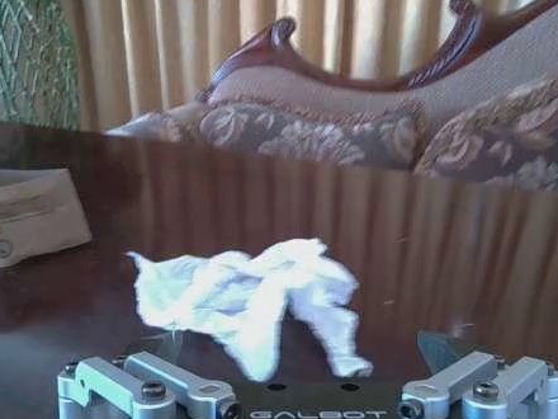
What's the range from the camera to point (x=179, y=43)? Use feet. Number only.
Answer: 8.0
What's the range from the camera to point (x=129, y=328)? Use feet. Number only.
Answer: 0.9
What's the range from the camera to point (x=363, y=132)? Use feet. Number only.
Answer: 4.7
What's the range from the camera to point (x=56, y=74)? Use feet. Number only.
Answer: 6.5
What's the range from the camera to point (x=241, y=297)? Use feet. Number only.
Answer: 0.9
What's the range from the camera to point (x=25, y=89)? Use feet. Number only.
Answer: 6.5
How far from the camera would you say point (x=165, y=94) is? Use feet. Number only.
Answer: 8.3
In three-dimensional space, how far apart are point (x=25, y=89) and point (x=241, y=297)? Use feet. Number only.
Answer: 6.7
